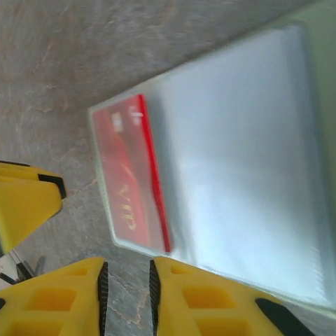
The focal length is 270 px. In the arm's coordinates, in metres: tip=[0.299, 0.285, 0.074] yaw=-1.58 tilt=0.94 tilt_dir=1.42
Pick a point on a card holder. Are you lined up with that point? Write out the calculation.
Card holder: at (237, 161)
Going straight down, the gripper lands at: (229, 217)
Offset right in the image ≈ 0.000 m
Offset up in the image ≈ 0.027 m
Image right, in the arm's axes = (cos(yaw), sin(yaw)) = (cos(-1.58), sin(-1.58)) = (-0.009, -1.000)
Image up, in the arm's axes = (-sin(yaw), cos(yaw)) = (1.000, -0.009)
Move = offset right × image right + offset up × image up = 0.000 × (-0.009, -1.000) + 0.027 × (1.000, -0.009) = (0.027, 0.000) m
Target = tip + move = (0.299, 0.285) + (0.027, 0.000) = (0.326, 0.285) m
Distance to move = √(0.027² + 0.000²) = 0.027 m
Lined up (within 0.02 m)? 0.027 ≥ 0.02, so no
